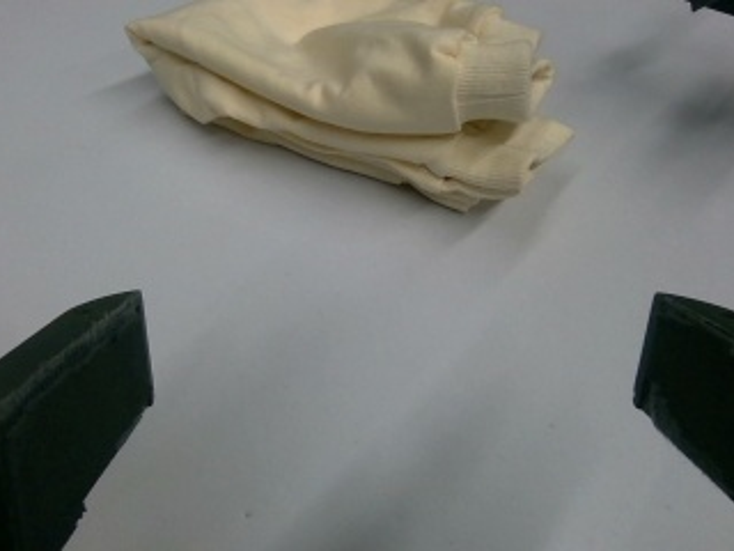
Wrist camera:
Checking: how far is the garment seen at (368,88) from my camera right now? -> I'd say 7.9 inches.
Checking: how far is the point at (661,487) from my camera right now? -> I'd say 6.5 inches.
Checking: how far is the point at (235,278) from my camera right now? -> I'd say 7.8 inches.
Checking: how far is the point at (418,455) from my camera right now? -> I'd say 6.3 inches.
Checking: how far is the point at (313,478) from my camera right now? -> I'd say 6.0 inches.
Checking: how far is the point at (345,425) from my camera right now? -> I'd say 6.5 inches.
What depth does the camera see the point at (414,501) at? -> The camera is 5.9 inches from the point at (414,501).
